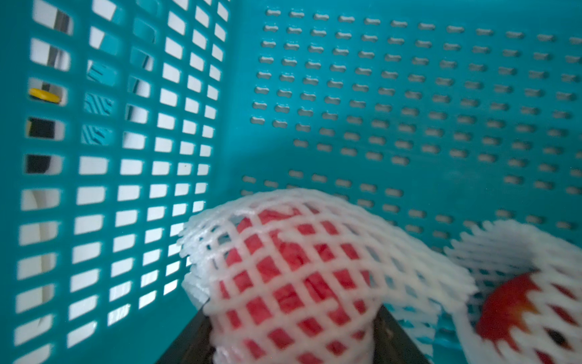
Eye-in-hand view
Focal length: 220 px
Which of the spot at pixel (544, 281) and the spot at pixel (147, 221) is at the greater distance from the camera? Answer: The spot at pixel (147, 221).
How far is the spot at pixel (91, 111) from me, looking through this camera in centimeters? Answer: Approx. 8.0 centimetres.
Which has more distance from the camera: the spot at pixel (168, 58) or the spot at pixel (164, 357)? Answer: The spot at pixel (168, 58).
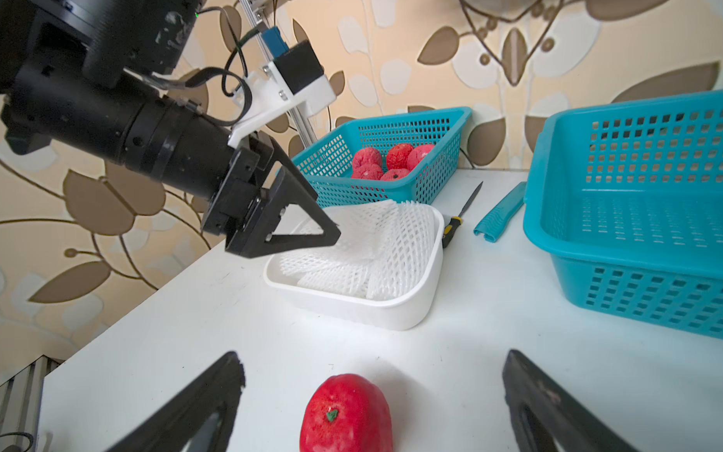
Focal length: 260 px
Which of the spot at pixel (475, 374) and the loose apple near (347, 414) is at the greater distance from the camera? Answer: The spot at pixel (475, 374).
How far is the spot at pixel (444, 124) from me, looking through this camera in centimeters? Answer: Approx. 51.2 centimetres.
Which has more distance from the camera: the spot at pixel (160, 44) or the spot at pixel (228, 268)? Answer: The spot at pixel (228, 268).
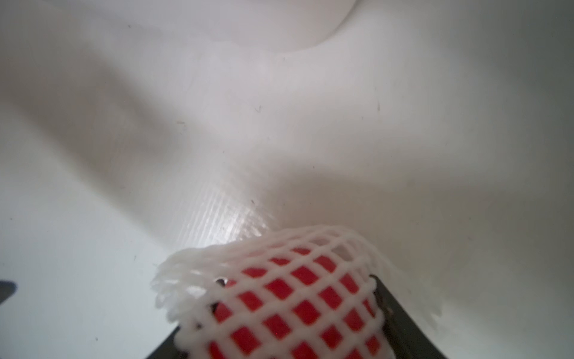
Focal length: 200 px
Which of the spot at pixel (253, 121) and the spot at pixel (141, 178) is at the greater distance from the camera? Answer: The spot at pixel (141, 178).
How far is the spot at pixel (326, 135) from me, looking through this camera in centimeters? Answer: Approx. 11.1 centimetres.
Which has more distance from the camera: the spot at pixel (221, 132) or the spot at pixel (54, 229)? Answer: The spot at pixel (54, 229).
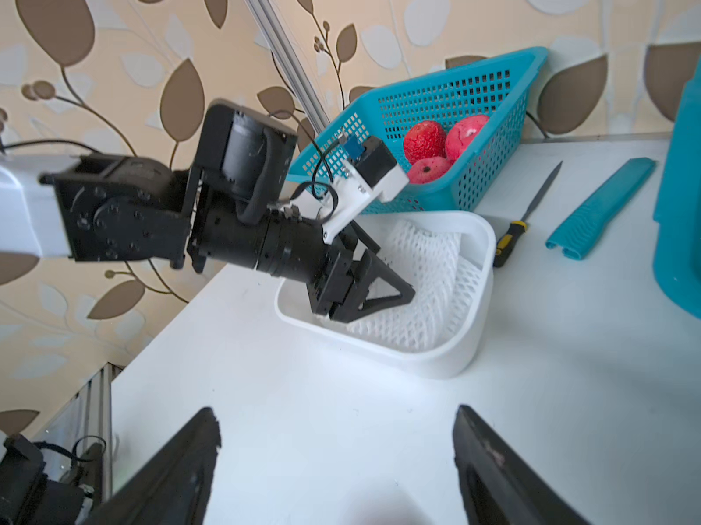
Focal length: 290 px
Which of the spot at pixel (587, 77) and the ribbed teal strip near (603, 209) is at the greater distance from the camera? Answer: The spot at pixel (587, 77).
How far is the screwdriver near (510, 239) from me, looking through this camera in centimeters? Answer: Approx. 33.1 centimetres.
Which has more distance from the camera: the spot at pixel (593, 145) or the spot at pixel (660, 487)? Answer: The spot at pixel (593, 145).
